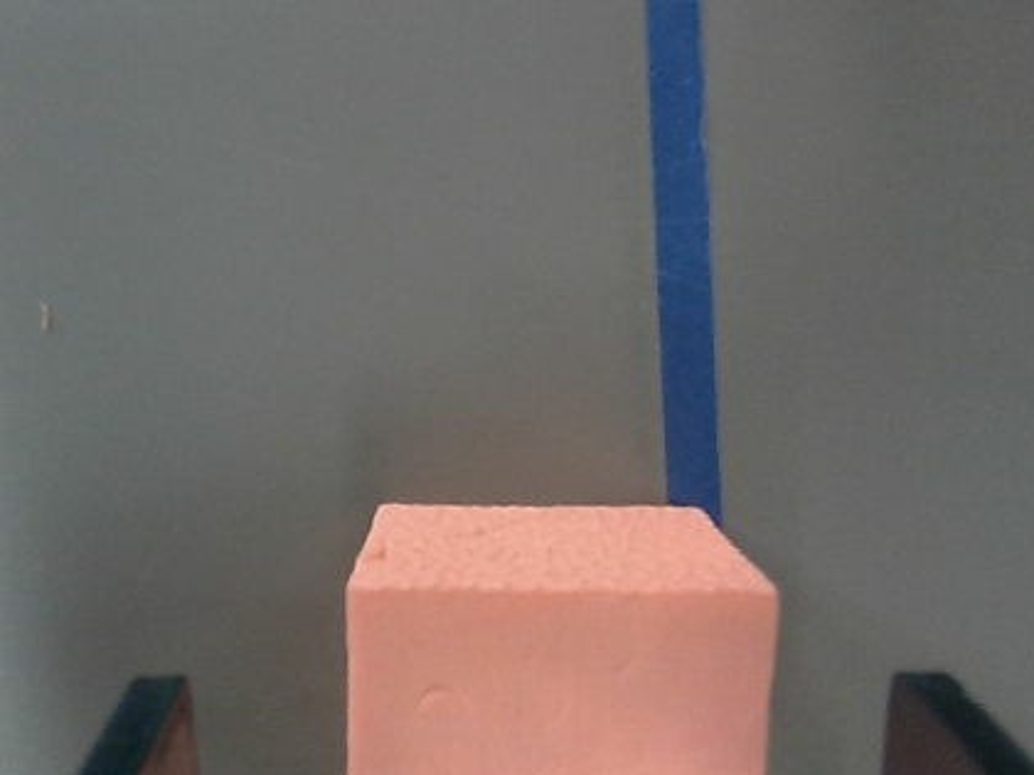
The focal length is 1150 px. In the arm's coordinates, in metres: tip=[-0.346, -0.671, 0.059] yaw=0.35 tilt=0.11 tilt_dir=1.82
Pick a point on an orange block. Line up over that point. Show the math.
Orange block: at (562, 665)
Going straight down, the gripper lands at: (536, 708)
Gap right in the picture ~ 0.003 m
Gap up in the picture ~ 0.008 m
Picture right, in the arm's axes = (cos(yaw), sin(yaw)) = (cos(0.35), sin(0.35)) = (0.939, 0.343)
Picture up, in the arm's axes = (-sin(yaw), cos(yaw)) = (-0.343, 0.939)
Move = gap right * picture right + gap up * picture up = 0.003 * (0.939, 0.343) + 0.008 * (-0.343, 0.939) = (0.000, 0.009) m
Target = tip + move = (-0.346, -0.671) + (0.000, 0.009) = (-0.346, -0.662) m
Distance to move = sqrt(0.000**2 + 0.009**2) = 0.009 m
Lined up to begin with (within 0.02 m)? 0.009 < 0.02, so yes
